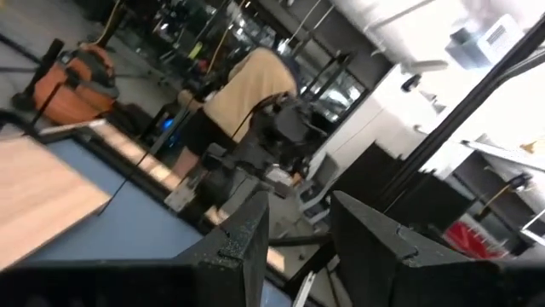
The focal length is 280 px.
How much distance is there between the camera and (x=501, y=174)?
4.08 meters

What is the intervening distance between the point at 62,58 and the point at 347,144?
4.33 m

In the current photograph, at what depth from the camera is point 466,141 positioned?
13.322 feet

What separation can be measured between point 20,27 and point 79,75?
5.236 ft

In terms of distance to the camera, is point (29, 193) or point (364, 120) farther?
point (364, 120)

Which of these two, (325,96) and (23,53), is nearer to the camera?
(23,53)

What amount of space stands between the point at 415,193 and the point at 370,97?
2.31 m

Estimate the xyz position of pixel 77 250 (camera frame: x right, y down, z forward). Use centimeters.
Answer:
(-34.9, 16.6, 48.2)

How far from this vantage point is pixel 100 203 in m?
0.54

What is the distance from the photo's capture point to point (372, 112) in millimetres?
5067

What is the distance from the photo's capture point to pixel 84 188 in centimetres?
54.3

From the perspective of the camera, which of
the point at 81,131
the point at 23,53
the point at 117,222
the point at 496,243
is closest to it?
the point at 117,222

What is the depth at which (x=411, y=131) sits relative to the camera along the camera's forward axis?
5103 millimetres

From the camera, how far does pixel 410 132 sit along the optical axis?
5105 mm

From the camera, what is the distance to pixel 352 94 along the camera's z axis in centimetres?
502.0

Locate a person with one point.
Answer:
(243, 89)

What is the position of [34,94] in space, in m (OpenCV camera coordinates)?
(-1.785, -0.461, 2.025)

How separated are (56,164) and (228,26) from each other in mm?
4229
